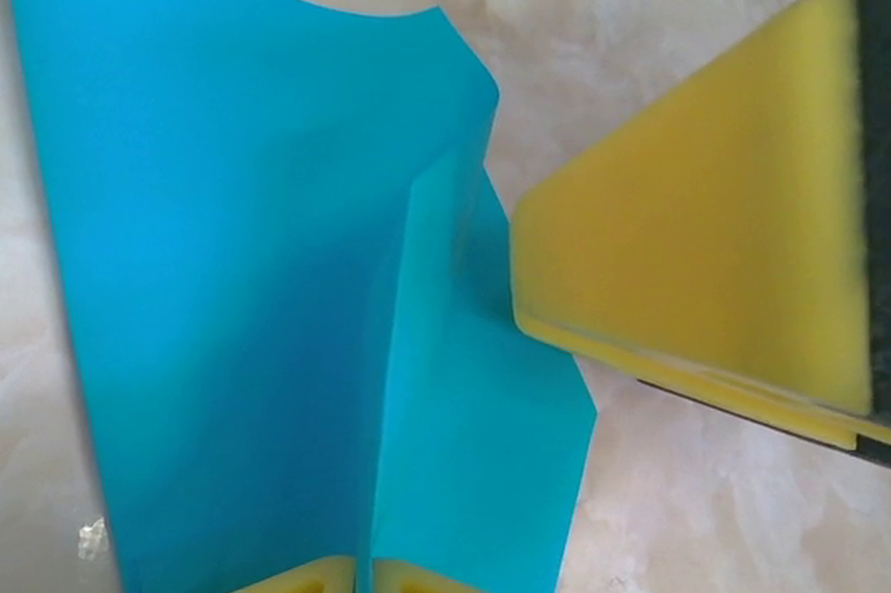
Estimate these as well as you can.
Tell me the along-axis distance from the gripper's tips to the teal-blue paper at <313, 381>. Approximately 3 centimetres
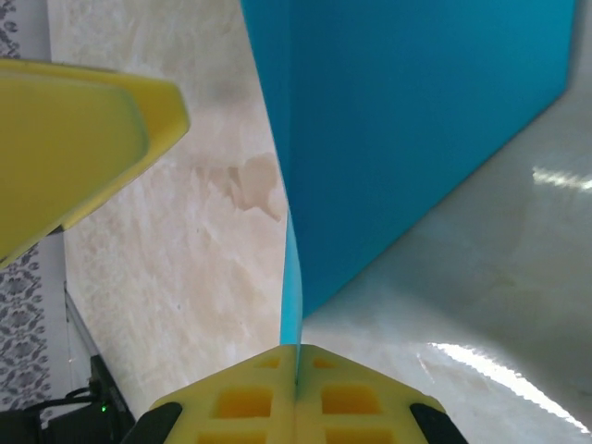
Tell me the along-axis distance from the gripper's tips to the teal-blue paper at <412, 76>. Approximately 3 centimetres
